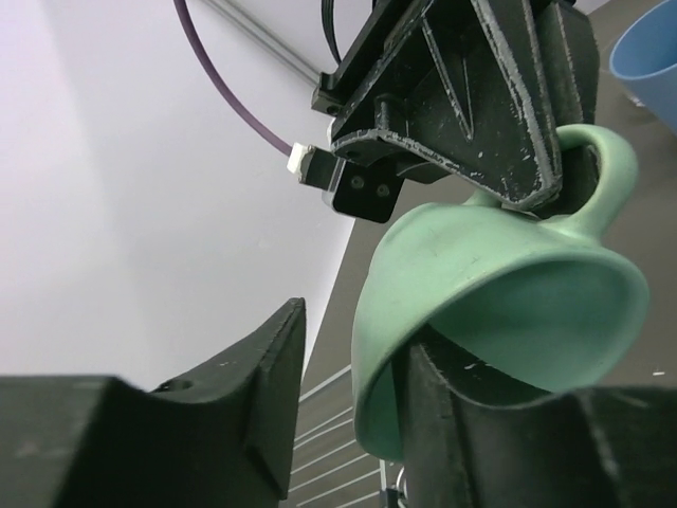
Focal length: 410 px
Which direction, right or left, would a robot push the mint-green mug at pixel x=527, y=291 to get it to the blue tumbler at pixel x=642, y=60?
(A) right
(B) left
A
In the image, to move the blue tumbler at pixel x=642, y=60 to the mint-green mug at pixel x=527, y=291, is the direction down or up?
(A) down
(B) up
A
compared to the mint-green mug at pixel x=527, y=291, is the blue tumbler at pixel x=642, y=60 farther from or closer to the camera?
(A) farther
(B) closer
A
